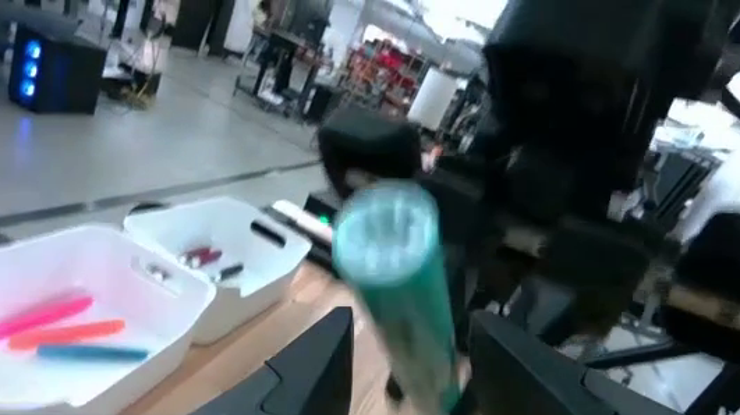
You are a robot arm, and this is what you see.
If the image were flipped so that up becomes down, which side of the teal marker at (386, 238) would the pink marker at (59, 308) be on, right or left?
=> left
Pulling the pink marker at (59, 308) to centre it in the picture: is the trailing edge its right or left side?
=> left
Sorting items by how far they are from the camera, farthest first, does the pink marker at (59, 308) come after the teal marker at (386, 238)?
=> no
